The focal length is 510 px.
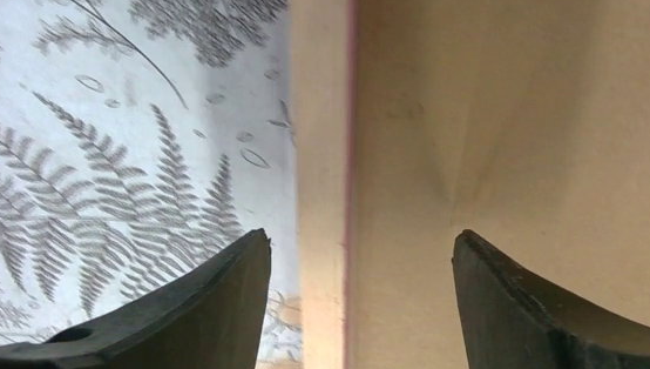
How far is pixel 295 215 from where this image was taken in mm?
182

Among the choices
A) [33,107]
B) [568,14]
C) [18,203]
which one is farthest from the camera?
[18,203]

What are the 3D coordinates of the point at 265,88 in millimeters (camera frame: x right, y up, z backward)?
(-18, 30, -162)

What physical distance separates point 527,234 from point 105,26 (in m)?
0.152

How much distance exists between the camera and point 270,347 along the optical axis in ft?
0.710

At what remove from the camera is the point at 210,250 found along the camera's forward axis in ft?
0.650

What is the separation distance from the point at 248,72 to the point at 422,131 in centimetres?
5.8

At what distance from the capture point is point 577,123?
14.4cm

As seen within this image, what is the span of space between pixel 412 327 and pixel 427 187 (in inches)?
2.44

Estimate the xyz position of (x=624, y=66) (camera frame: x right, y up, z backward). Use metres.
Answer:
(0.084, 0.033, -0.135)

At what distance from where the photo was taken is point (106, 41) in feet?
0.544

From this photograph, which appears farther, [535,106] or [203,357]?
[535,106]

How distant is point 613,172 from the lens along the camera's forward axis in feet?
0.490

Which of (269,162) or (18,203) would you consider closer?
(269,162)

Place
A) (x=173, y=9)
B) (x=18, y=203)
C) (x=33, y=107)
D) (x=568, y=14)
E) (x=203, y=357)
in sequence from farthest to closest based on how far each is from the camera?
(x=18, y=203), (x=33, y=107), (x=173, y=9), (x=568, y=14), (x=203, y=357)

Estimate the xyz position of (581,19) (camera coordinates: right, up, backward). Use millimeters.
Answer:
(69, 45, -131)

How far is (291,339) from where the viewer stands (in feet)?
0.694

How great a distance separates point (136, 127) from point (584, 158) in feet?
0.482

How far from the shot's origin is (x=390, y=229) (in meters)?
0.174

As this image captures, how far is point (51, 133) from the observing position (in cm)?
18.7

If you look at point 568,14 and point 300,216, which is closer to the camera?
point 568,14

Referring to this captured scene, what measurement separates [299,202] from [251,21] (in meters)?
0.058

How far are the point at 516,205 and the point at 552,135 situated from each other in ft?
0.085
